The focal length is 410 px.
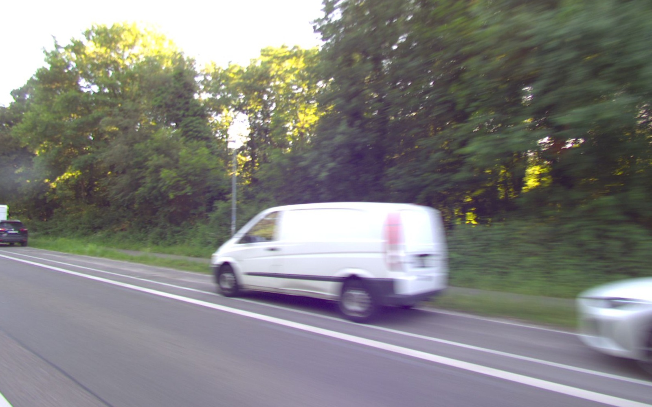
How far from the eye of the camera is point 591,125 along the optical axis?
9569 millimetres

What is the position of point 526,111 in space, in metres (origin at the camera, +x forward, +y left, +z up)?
(11.45, -5.51, 2.46)

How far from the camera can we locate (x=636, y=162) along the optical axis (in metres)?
11.7

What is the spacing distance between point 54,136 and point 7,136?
1353cm

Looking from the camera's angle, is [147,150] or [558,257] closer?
[558,257]

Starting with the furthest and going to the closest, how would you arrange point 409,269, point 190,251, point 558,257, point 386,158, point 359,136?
point 190,251 > point 386,158 > point 359,136 > point 558,257 > point 409,269

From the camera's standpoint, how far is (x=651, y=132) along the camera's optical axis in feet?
33.5

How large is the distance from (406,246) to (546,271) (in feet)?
19.3

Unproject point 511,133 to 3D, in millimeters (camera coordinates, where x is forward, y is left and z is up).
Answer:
(11595, -5173, 1880)

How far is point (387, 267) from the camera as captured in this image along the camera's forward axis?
19.4 ft

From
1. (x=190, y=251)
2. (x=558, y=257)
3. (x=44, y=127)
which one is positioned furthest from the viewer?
(x=44, y=127)

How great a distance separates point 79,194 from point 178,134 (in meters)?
25.6

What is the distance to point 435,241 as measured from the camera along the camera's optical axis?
22.6 ft

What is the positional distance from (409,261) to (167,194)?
18.6 meters

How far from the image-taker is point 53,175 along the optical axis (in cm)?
2934

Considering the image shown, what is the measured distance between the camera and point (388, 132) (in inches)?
716

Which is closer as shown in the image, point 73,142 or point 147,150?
point 147,150

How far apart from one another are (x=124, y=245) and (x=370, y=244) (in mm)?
23947

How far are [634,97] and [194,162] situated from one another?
18522 millimetres

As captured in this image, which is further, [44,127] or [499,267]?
[44,127]

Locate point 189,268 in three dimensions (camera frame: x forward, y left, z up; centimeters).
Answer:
(1397, 475, -221)

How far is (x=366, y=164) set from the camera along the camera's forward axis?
67.6 ft

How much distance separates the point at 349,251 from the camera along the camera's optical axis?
634cm
